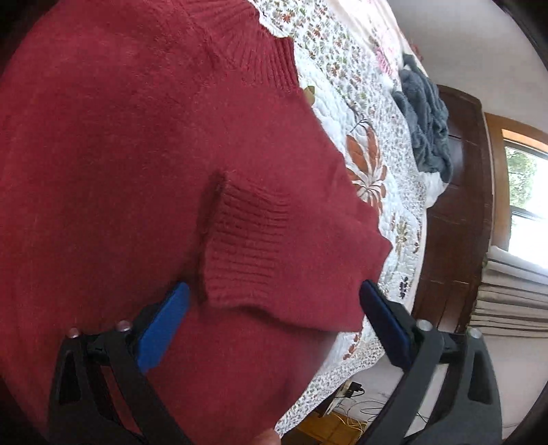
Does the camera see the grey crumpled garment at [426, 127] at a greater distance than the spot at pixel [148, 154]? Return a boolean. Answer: True
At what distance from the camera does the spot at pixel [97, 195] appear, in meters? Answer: 0.068
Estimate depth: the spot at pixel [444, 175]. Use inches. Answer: 31.2
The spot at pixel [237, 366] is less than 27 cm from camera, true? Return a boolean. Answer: True
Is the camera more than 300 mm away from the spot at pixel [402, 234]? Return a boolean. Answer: True
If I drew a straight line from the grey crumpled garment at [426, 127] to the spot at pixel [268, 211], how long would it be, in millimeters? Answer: 839
